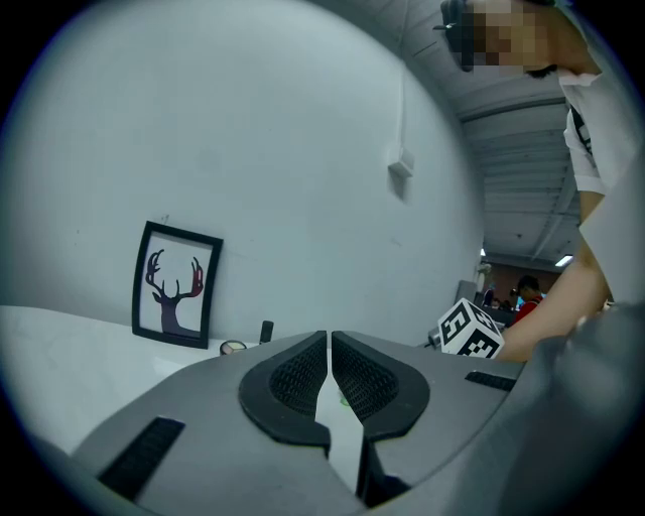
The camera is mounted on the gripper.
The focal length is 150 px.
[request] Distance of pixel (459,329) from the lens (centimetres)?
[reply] Roughly 14.9 centimetres
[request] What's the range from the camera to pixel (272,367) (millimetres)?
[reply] Roughly 56 millimetres
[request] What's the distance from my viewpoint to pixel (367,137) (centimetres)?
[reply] Roughly 37.5 centimetres
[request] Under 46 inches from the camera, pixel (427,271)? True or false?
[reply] True
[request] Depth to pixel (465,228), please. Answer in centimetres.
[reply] Roughly 88.7 centimetres
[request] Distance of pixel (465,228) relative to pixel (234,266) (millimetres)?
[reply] Roughly 1373 millimetres
